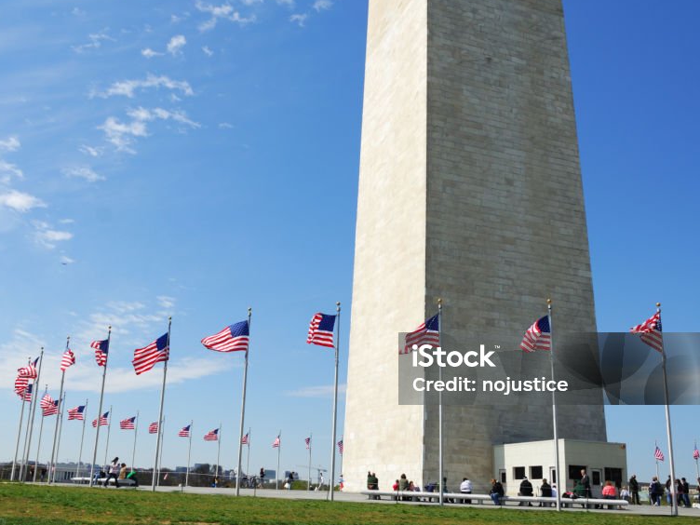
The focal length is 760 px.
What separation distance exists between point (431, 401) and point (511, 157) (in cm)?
1472

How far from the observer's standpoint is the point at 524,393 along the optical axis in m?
38.8

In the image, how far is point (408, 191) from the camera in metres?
41.6

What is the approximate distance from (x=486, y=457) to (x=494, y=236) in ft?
37.6

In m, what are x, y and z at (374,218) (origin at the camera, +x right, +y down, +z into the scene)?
(1.47, -2.65, 45.51)

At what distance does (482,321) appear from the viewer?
3903 centimetres

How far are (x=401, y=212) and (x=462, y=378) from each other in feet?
32.3

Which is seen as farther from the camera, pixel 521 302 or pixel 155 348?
pixel 521 302

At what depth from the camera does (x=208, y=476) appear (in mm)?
59758

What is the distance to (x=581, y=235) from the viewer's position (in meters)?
43.3

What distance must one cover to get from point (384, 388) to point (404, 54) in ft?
65.0

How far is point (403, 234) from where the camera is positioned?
41368 mm

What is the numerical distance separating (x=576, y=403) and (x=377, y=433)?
33.9 ft

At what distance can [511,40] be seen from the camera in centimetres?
4510

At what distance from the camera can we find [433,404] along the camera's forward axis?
120 ft

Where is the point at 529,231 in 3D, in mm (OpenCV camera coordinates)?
(9699, -1693, 41678)

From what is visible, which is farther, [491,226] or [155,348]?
[491,226]

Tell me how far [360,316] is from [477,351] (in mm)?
8785

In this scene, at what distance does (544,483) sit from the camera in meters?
31.7

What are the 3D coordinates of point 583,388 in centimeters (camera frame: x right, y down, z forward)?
(1201, 651, 3982)
